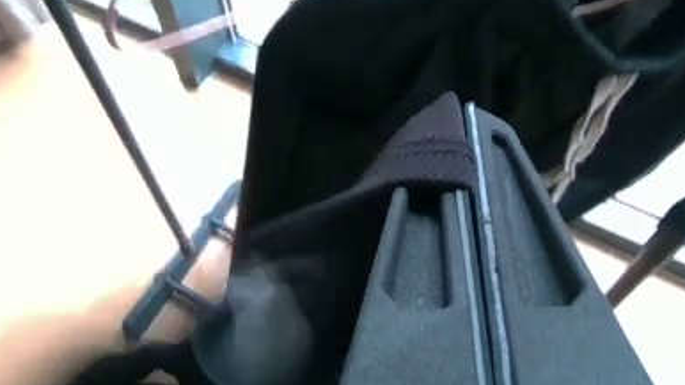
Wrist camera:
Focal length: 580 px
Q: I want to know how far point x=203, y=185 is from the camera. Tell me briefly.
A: The camera is separated from point x=203, y=185 by 131.1 cm.
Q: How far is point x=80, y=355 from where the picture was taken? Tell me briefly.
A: The camera is separated from point x=80, y=355 by 117.1 cm.
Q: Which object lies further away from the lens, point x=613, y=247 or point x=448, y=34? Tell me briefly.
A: Ranking point x=613, y=247 and point x=448, y=34 by depth, the farther comes out as point x=613, y=247.
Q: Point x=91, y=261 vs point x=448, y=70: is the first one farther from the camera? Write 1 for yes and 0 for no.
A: 1
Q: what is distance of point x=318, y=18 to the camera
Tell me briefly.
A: Seen from the camera, point x=318, y=18 lies at a depth of 31.0 cm.
